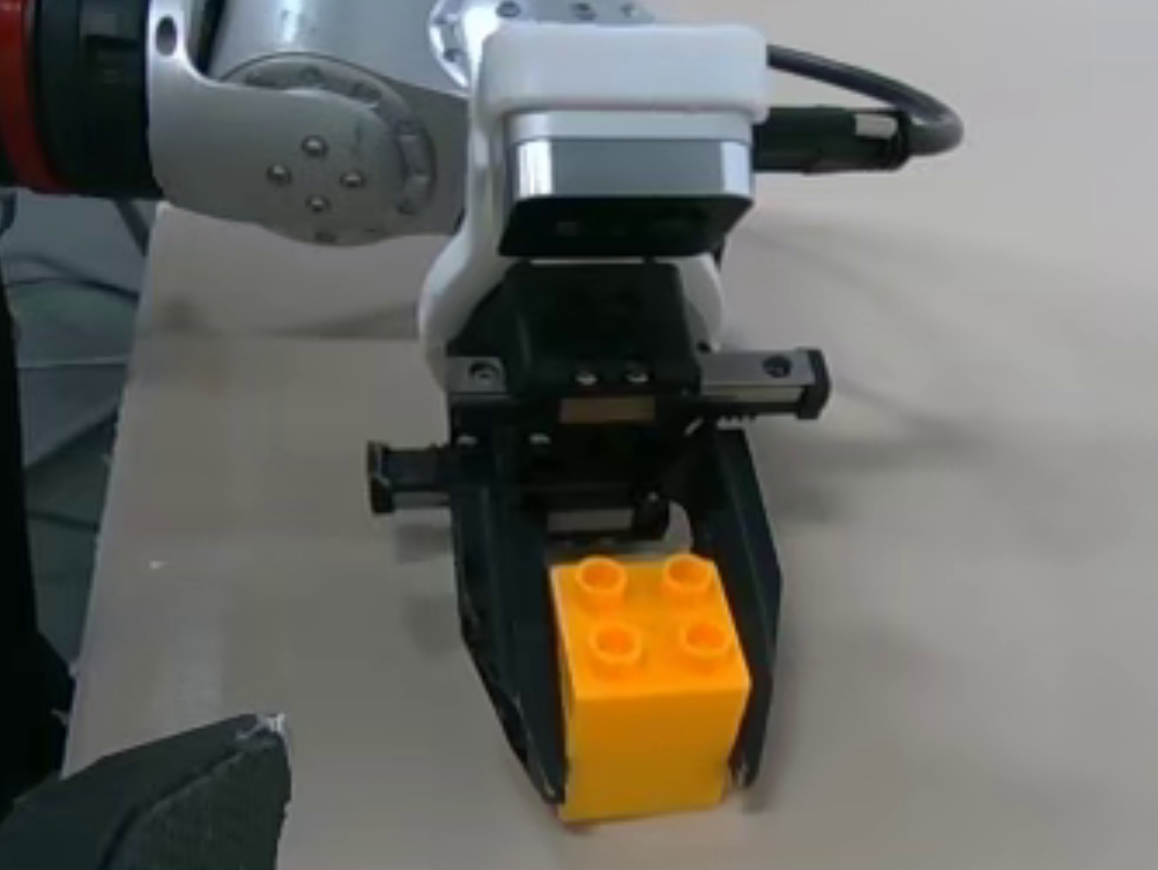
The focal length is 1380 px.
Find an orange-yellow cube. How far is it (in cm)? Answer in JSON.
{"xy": [657, 684], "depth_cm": 23.1}
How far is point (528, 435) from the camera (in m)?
0.267
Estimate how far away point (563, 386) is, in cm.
25.5
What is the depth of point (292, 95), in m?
0.288
